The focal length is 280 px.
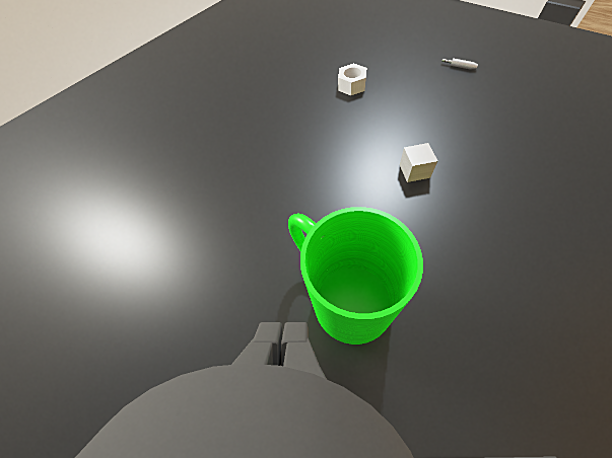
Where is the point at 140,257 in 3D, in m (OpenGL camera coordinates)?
(-0.178, -0.031, -0.305)

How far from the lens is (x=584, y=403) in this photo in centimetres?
20.1

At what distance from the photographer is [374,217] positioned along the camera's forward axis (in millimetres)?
184

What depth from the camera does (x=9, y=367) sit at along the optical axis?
263mm

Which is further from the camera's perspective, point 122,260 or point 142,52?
point 142,52

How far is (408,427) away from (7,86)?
114.25 inches

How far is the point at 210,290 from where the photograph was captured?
0.278 metres

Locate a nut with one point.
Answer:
[352,83]

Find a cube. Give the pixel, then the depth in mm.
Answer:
(418, 162), 294 mm

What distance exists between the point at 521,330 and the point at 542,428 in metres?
0.068

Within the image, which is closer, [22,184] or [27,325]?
[27,325]

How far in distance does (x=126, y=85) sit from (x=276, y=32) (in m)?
0.274

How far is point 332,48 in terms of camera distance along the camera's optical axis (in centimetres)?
46.5

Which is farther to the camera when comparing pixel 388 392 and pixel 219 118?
pixel 219 118

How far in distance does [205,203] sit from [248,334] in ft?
0.536

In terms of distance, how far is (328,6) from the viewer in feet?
1.759

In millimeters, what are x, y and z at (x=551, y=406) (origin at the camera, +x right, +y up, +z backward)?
(183, -133, -203)

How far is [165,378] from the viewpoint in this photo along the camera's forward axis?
9.56 inches

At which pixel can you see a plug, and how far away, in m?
[462, 64], 0.399 m

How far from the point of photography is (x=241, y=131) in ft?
1.273

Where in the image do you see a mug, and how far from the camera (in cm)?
[357, 270], 26.7 cm
